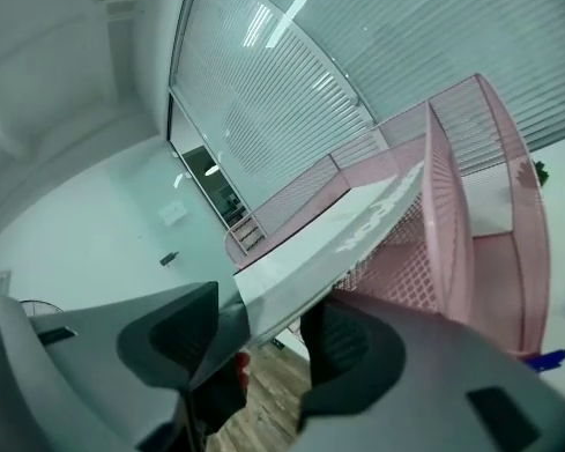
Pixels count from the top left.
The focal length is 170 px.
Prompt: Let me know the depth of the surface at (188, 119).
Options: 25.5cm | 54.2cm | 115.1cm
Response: 115.1cm

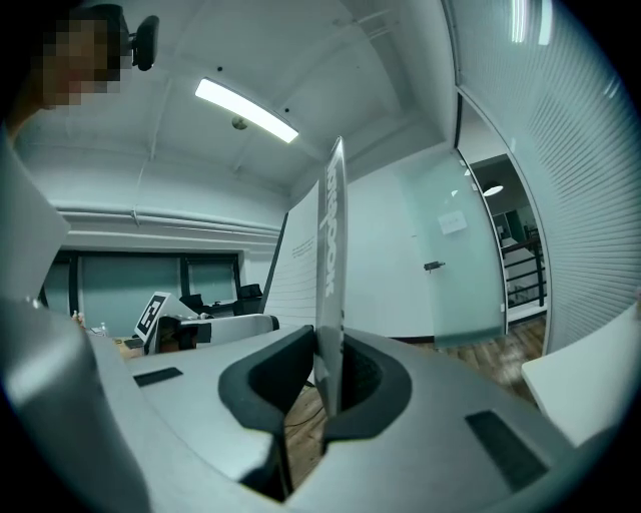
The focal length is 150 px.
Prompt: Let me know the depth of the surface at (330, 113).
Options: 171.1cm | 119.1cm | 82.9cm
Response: 171.1cm

